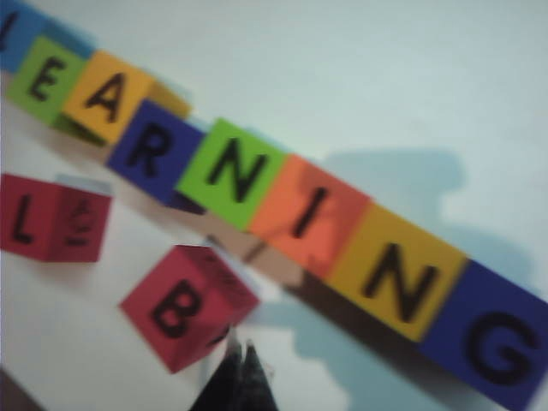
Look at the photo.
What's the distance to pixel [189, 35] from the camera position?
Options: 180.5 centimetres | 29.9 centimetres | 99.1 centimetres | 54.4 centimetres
29.9 centimetres
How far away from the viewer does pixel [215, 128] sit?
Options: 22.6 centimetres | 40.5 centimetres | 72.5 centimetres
22.6 centimetres
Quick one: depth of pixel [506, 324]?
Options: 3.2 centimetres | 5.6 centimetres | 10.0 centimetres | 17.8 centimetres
17.8 centimetres
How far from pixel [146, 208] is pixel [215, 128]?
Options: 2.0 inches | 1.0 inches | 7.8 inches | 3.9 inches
3.9 inches
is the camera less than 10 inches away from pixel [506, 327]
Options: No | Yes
Yes
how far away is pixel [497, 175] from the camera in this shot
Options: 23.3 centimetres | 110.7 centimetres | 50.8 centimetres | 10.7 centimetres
23.3 centimetres
